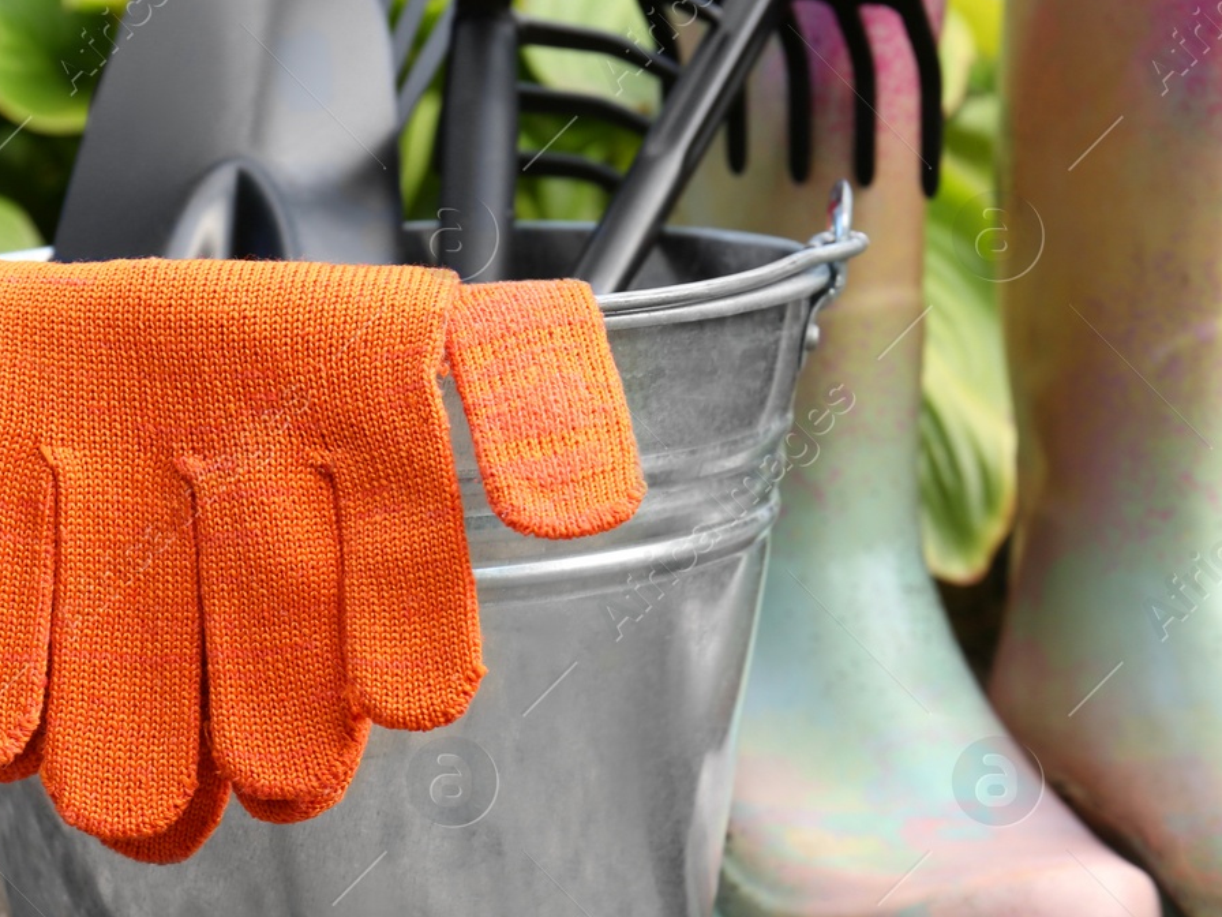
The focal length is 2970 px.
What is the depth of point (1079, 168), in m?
0.906
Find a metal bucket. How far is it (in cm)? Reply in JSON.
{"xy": [467, 823], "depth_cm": 73.3}
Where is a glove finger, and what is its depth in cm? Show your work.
Position in the image: (122, 648)
Endpoints: (117, 461), (126, 837)
Apparent size = √((126 − 117)² + (837 − 461)²) = 376 px
Physical size ≈ 8.7 cm
Depth = focal length × physical size ÷ apparent size = 2970 × 8.7 ÷ 376 = 68.7 cm
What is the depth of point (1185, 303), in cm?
89.3
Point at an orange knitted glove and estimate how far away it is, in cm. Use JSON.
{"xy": [190, 516], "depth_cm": 68.3}
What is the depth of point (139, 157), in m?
0.811
